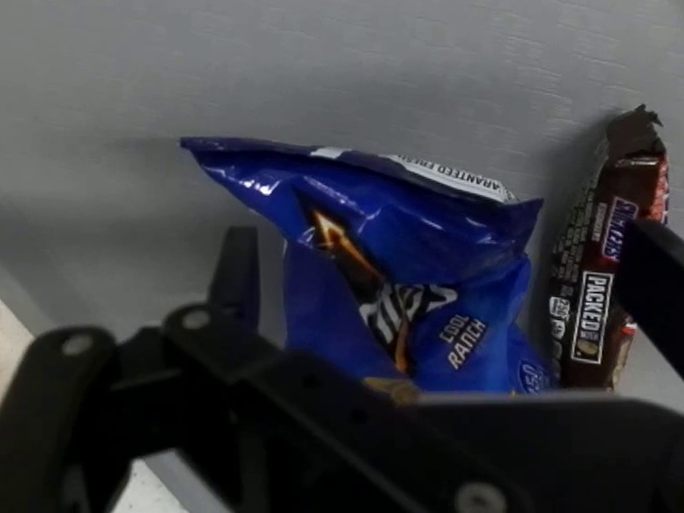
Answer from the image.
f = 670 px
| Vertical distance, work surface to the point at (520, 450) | 0.185 m. |
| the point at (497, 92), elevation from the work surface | 0.000 m. |
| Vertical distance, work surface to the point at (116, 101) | 0.000 m. |
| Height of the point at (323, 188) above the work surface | 0.065 m. |
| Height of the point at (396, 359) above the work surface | 0.083 m. |
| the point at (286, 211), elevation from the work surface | 0.064 m. |
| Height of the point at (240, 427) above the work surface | 0.176 m. |
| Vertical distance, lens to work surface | 0.253 m. |
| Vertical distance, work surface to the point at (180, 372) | 0.164 m. |
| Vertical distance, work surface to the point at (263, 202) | 0.061 m. |
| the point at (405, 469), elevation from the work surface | 0.195 m. |
